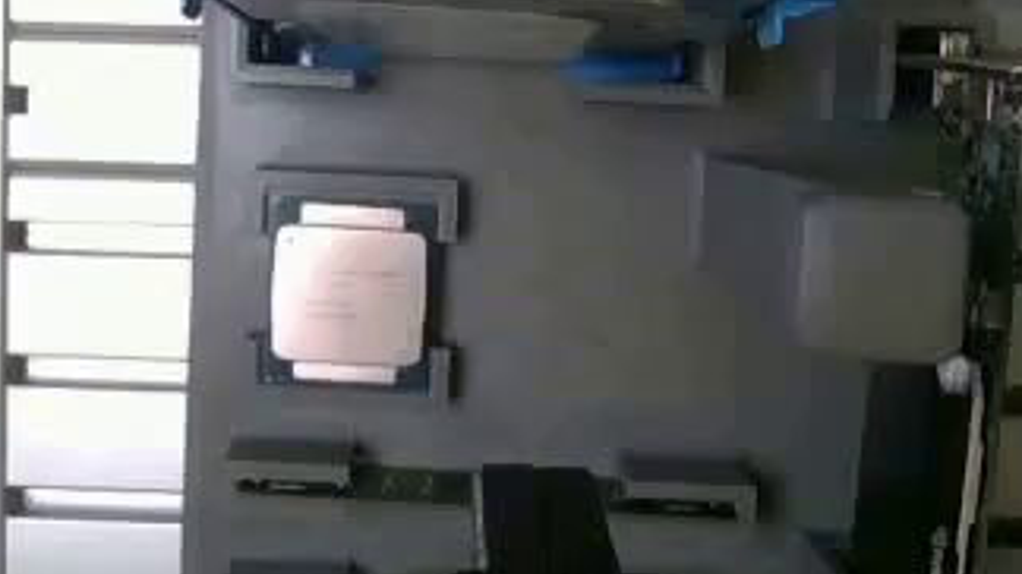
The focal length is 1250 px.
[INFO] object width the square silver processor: 4 centimetres
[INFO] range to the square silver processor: 34 centimetres
